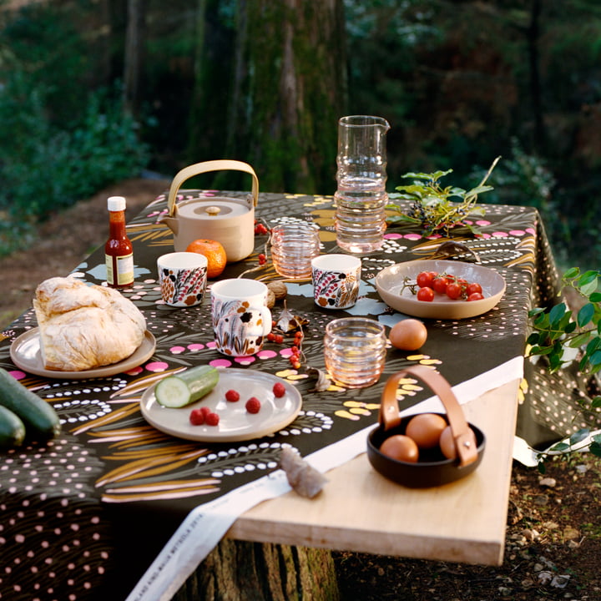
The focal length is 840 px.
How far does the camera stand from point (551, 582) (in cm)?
250

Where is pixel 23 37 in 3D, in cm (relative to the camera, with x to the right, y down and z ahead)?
(-273, -259, 831)

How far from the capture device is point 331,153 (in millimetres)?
5223

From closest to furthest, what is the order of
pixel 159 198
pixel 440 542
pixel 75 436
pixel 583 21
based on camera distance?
pixel 440 542 < pixel 75 436 < pixel 159 198 < pixel 583 21

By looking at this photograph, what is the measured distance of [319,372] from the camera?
171 cm

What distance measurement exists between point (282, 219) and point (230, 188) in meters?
2.53

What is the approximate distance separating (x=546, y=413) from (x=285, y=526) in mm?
1725

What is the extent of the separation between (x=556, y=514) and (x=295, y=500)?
1.80 m

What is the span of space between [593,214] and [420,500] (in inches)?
227

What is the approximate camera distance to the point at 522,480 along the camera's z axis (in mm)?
3061

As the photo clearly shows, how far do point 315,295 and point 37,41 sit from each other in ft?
23.7

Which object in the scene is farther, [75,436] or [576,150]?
[576,150]

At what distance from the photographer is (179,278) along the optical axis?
83.5 inches

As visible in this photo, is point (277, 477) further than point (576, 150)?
No

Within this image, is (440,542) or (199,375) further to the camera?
(199,375)

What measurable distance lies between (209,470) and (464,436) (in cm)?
43

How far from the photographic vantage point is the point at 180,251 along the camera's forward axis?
2441 millimetres

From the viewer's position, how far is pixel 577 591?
2463 mm

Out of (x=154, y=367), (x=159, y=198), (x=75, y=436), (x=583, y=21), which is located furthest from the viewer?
(x=583, y=21)

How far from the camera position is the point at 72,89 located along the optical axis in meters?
8.36

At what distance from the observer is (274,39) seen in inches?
200

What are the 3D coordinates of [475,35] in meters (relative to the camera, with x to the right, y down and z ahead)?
(1.49, -2.25, 7.16)

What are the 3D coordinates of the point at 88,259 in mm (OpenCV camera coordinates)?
(-639, -125, 2541)
